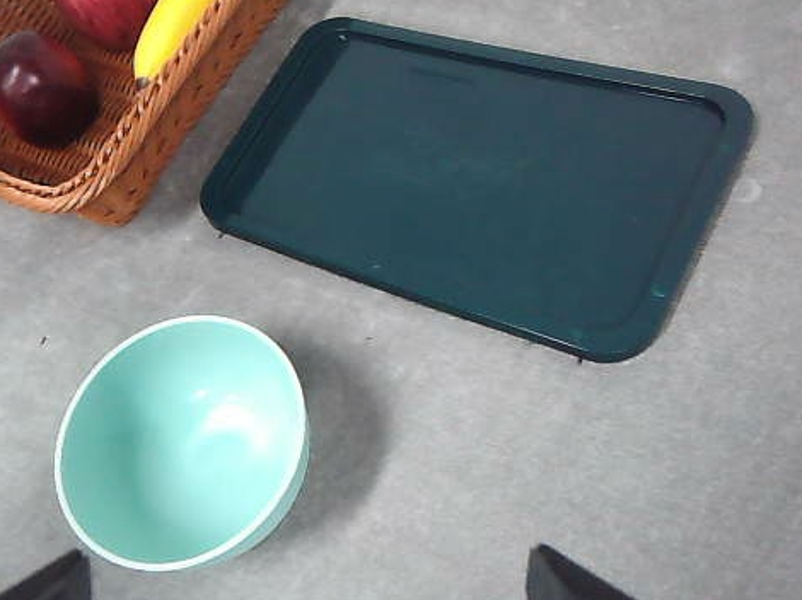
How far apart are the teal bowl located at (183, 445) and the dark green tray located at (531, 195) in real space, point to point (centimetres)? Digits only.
22.2
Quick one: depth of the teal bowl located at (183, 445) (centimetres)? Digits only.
39.4
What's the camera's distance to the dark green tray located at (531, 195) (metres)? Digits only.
0.400
